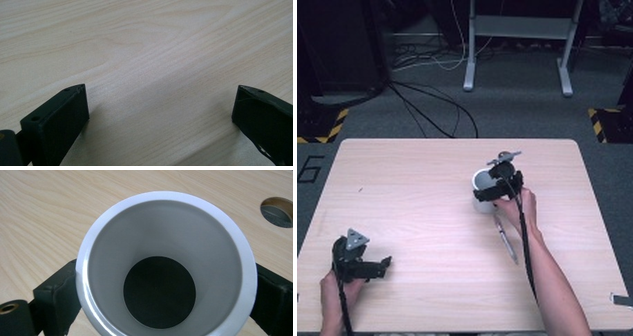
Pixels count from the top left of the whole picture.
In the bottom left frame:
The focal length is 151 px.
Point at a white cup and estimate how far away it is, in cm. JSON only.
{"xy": [166, 274], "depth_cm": 13.0}
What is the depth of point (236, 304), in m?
0.061
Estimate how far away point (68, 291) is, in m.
0.064
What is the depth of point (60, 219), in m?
0.207
